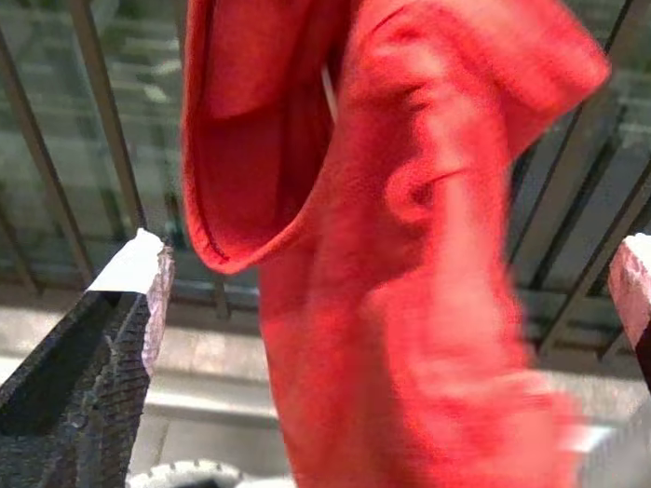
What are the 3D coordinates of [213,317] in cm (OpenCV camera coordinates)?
(-22.1, 14.5, 119.5)

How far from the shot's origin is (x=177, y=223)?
3.403 feet

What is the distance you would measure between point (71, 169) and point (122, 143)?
130 millimetres

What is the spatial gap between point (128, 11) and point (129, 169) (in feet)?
0.858

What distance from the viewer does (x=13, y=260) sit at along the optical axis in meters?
1.141

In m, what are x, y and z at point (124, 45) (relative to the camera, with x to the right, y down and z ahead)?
(-0.255, -0.251, 0.786)

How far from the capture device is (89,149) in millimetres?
935

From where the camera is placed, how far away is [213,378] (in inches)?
45.77

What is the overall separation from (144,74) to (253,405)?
0.750 metres

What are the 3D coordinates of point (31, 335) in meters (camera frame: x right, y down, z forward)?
(-0.576, 0.180, 1.190)

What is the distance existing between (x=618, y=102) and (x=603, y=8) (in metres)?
0.142

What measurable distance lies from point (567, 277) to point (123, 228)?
2.583 ft

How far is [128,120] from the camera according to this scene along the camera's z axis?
0.878 m

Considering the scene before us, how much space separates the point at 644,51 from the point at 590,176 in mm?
208

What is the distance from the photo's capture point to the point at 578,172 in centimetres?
87.1

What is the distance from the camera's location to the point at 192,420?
52.82 inches

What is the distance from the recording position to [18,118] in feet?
2.928

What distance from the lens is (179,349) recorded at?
1.181 m

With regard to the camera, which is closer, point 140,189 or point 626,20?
point 626,20
